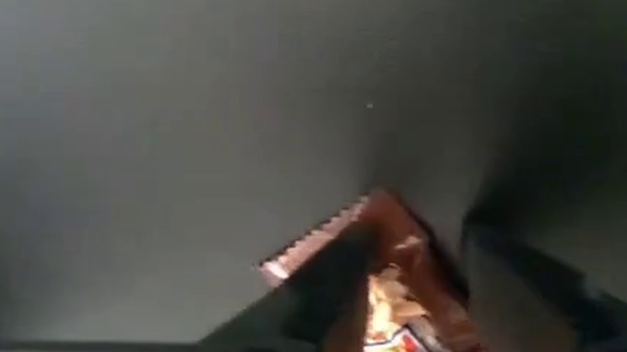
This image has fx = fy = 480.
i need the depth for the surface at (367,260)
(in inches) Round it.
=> 3in
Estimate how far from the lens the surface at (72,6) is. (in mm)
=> 92mm
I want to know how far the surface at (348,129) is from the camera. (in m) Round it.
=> 0.09m
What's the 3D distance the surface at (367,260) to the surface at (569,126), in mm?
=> 42mm
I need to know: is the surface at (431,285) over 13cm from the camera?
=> no
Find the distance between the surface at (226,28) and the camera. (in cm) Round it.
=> 8cm
